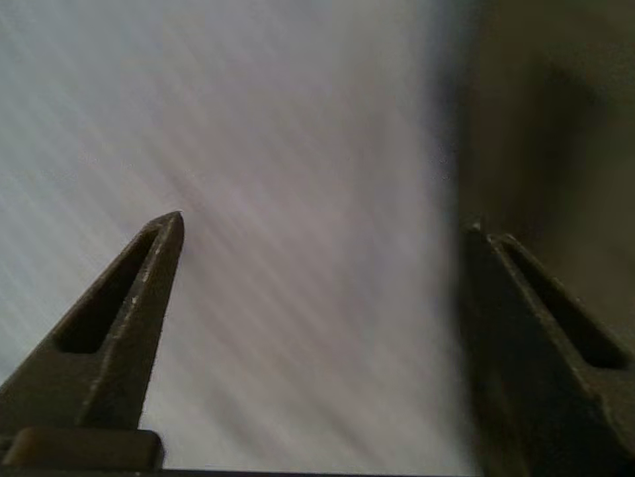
Question: Is the surface at <254, 45> nearer to the camera than the surface at <434, 175>, or the other way round?
Answer: The surface at <254, 45>.

Question: Is the surface at <41, 103> nearer to the camera than the surface at <455, 309>, or the other way round?
Answer: The surface at <41, 103>.

Question: Give me the direct distance from the surface at <254, 45> to the surface at <494, 42>. Answer in centimeters. Don't use digits.
Answer: Eight centimetres.

Question: I want to know how far the surface at <333, 236> is from the camera. Answer in centimeters. Don't use digits.
Answer: Fifteen centimetres.

